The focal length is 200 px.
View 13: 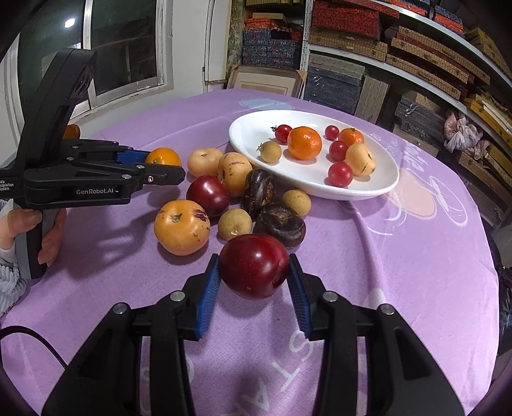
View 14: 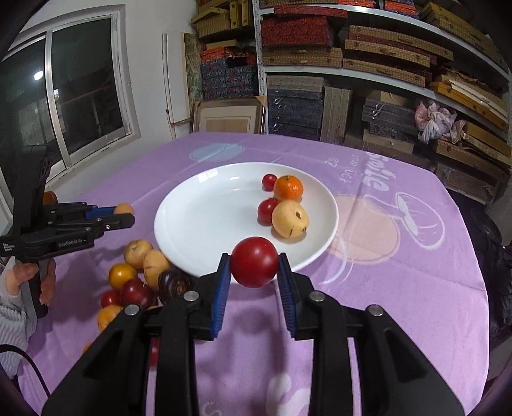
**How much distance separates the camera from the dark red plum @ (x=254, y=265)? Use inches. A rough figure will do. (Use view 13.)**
Approximately 4 inches

